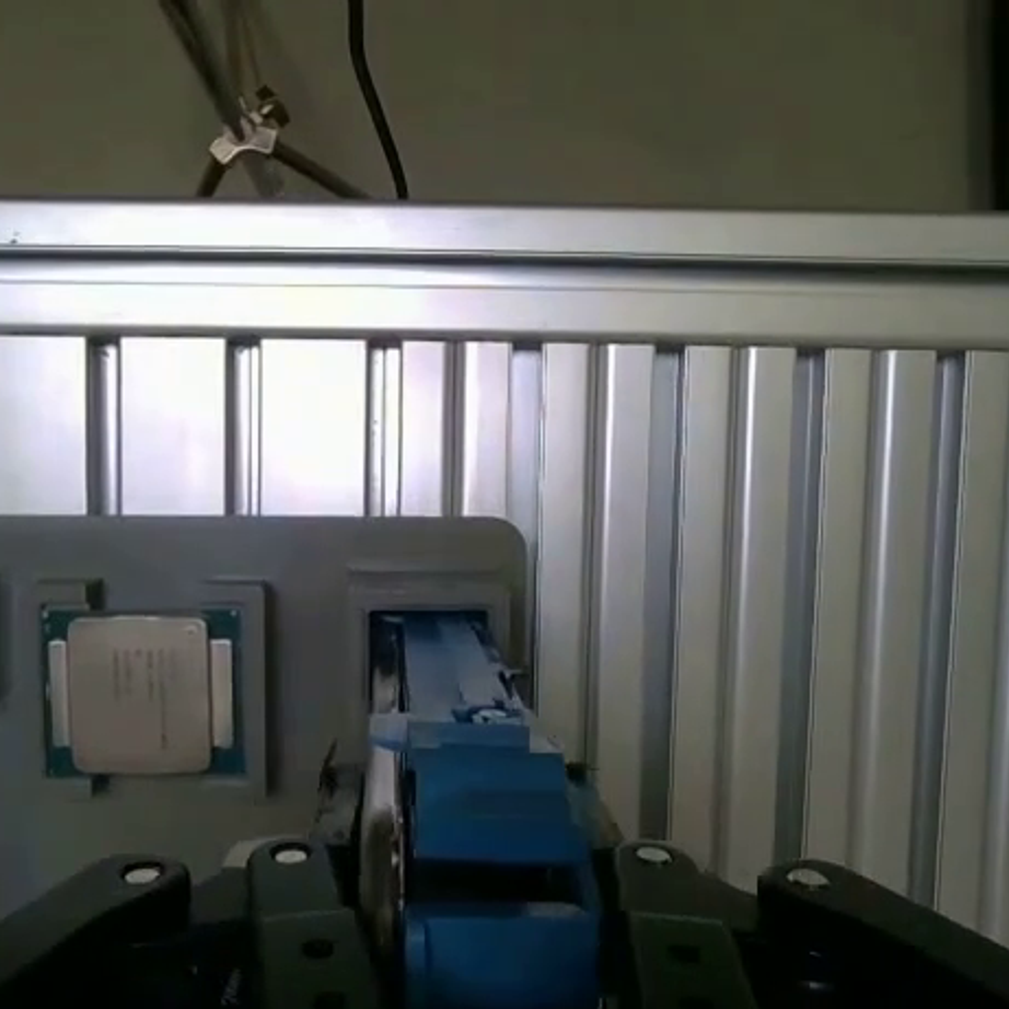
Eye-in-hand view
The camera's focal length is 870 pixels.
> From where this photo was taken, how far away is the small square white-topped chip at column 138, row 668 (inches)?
8.9 inches.
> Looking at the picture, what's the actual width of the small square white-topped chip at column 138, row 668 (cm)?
3.7 centimeters.
